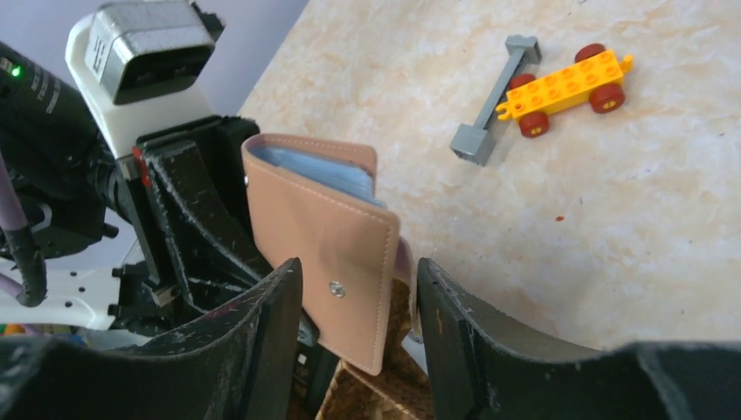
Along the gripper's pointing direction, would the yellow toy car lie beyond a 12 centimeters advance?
Yep.
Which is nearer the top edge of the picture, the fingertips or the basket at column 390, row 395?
The fingertips.
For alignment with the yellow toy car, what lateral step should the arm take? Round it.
Right by 20 centimeters.
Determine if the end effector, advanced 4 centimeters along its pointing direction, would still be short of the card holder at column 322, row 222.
Nope.
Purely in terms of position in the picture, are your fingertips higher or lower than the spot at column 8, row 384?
Higher.
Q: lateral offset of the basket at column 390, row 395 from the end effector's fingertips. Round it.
Right by 2 centimeters.
